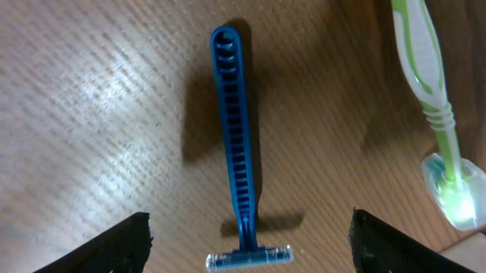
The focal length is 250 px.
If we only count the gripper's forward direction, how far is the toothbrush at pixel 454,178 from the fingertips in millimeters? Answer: 17 millimeters
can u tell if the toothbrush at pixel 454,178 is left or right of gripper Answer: right
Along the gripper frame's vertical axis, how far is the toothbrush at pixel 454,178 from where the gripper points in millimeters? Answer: up 9 millimeters
